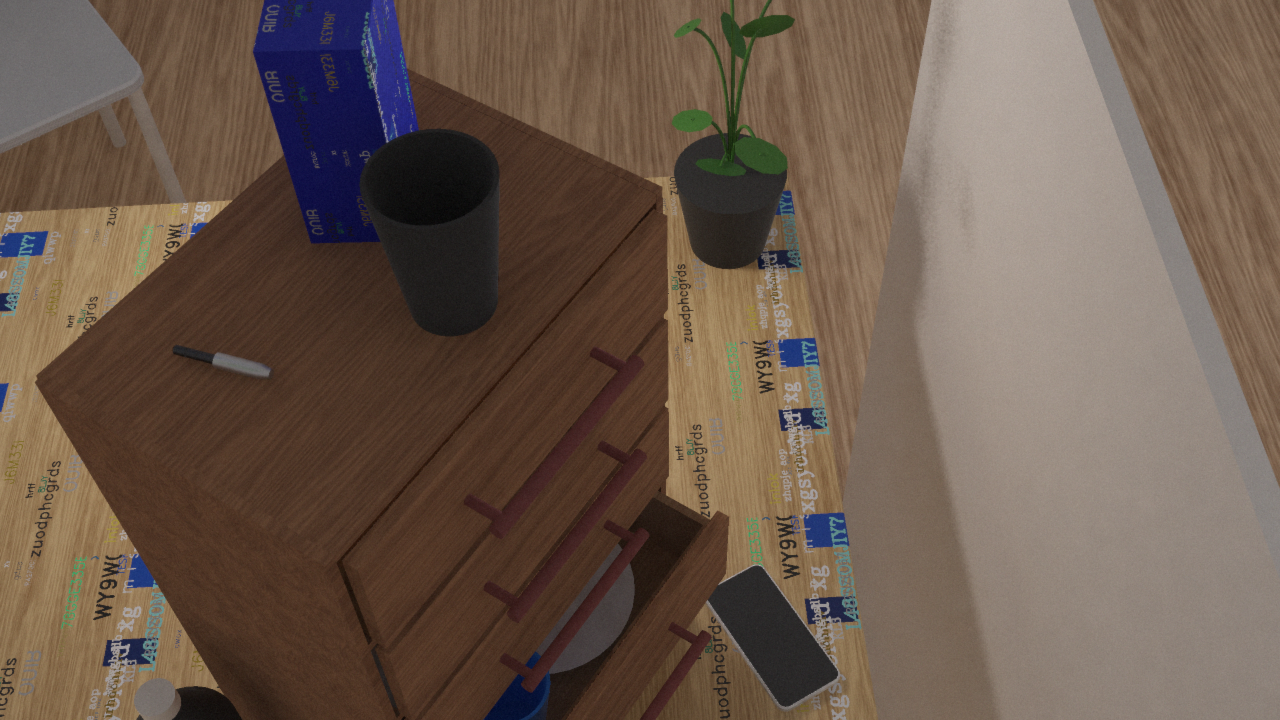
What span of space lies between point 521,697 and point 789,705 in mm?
278

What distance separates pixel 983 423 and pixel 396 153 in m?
0.830

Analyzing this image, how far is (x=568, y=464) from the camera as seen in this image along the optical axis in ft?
3.380

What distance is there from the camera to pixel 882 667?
2173 mm

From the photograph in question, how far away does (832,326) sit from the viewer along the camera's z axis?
2770 mm

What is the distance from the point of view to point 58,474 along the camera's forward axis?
5.075ft

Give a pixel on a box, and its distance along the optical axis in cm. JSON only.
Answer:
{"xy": [333, 102], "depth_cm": 85.8}

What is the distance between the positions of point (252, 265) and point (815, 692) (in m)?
0.710

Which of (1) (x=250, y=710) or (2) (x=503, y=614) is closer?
(2) (x=503, y=614)

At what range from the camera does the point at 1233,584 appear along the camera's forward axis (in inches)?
35.34

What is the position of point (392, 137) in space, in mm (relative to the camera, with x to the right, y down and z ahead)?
(-157, -141, 906)

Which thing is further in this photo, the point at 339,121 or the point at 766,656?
the point at 766,656

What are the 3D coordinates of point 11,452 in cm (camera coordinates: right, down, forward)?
(-68.8, 10.1, 156.5)

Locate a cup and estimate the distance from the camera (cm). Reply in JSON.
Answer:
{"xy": [448, 253], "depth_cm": 83.3}

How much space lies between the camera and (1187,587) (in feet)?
3.188

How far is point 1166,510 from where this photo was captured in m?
1.001

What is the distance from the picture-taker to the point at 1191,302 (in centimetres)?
96.0

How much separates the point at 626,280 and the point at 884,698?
54.36 inches

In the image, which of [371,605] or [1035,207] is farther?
[1035,207]
